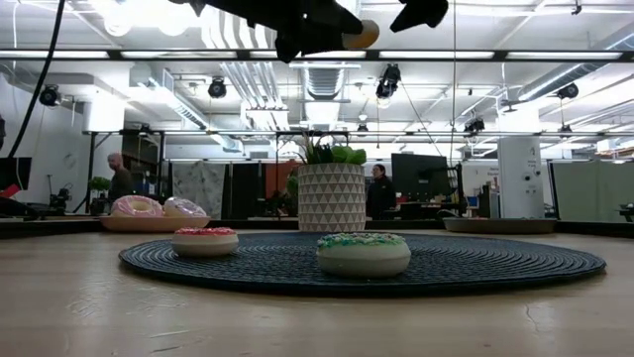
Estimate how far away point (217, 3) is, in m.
0.407
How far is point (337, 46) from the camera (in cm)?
44.8
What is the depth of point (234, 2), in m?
0.399
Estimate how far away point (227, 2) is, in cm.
40.1
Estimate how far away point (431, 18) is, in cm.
47.1
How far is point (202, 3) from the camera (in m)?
0.412
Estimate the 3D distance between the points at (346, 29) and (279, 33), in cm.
9.1
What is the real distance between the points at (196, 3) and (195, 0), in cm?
0.6
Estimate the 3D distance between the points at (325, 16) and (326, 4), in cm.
1.8
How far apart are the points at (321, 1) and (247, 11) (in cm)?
9.3
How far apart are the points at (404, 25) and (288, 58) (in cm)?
17.5
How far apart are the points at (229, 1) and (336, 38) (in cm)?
14.5
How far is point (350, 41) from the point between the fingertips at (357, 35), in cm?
1.9
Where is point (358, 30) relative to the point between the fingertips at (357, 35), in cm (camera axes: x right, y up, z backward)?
-0.2, -0.4, 2.4
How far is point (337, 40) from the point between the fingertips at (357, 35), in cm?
3.0
